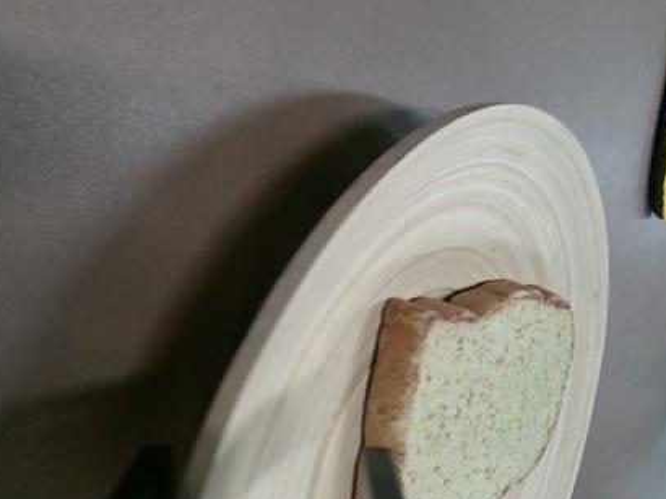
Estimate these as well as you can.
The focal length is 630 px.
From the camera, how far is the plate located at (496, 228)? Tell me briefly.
That's 27.0 centimeters.
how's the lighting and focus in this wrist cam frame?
dim, slightly soft, strong shadow on the left
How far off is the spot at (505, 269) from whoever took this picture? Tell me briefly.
29.1 centimeters or so.
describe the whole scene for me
A pale plate with a pattern of fine rings holds a piece of bread with a brown crust and a light, speckled face. The plate rests on a plain greyish surface and casts a dark shadow to its left. Blurry dark gripper tips show at the bottom edge, and part of a black and yellow object is at the right edge.
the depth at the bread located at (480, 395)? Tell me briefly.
27.0 centimeters from the camera.
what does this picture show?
A piece of bread with a brown crust sits on a pale round plate on a greyish surface.
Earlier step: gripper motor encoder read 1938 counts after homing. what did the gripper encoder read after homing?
It read 1938 counts.
